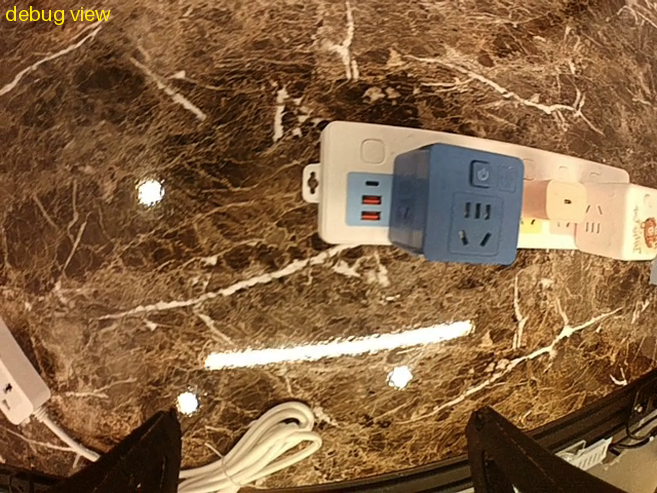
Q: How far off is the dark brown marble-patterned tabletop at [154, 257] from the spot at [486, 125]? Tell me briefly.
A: Straight line: 278 mm.
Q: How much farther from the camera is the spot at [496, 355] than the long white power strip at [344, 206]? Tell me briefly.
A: 62 mm behind.
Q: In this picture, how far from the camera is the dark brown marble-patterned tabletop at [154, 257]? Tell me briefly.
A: 239 mm from the camera.
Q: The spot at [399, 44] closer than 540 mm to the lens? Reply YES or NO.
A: YES
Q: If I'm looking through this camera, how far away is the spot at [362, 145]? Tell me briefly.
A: 216 mm.
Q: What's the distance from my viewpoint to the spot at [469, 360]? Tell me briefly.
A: Roughly 278 mm from the viewpoint.
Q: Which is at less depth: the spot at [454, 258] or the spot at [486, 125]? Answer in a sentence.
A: The spot at [454, 258] is closer to the camera.
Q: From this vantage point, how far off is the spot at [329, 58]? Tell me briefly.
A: Maybe 235 mm.
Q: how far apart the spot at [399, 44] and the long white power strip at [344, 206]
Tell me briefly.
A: Close to 142 mm.
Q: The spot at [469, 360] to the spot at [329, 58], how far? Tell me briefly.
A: Approximately 271 mm.
